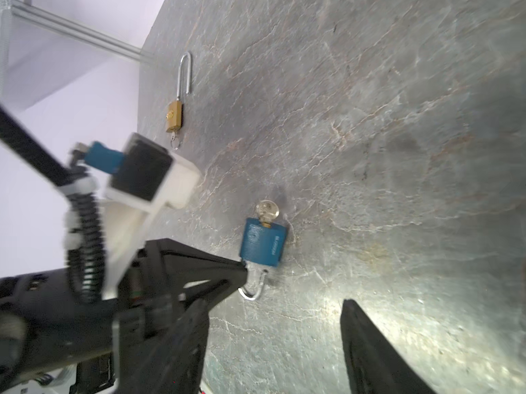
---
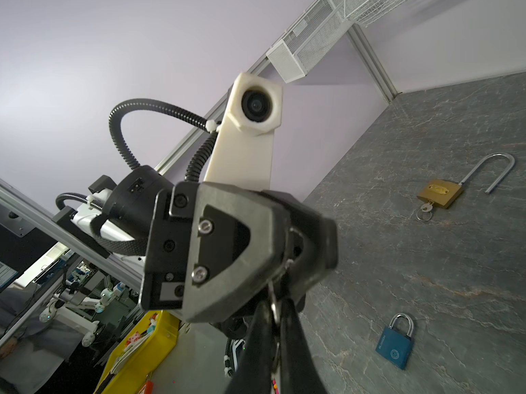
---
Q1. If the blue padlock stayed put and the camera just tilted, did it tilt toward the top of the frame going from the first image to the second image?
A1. Yes.

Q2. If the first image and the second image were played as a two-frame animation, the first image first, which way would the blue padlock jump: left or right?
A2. Right.

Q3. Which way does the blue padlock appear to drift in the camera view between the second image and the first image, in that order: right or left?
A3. Left.

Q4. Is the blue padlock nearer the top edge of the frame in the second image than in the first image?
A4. No.

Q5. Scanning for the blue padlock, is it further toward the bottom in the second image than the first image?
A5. Yes.

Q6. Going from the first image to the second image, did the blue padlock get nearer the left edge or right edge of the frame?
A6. Right edge.

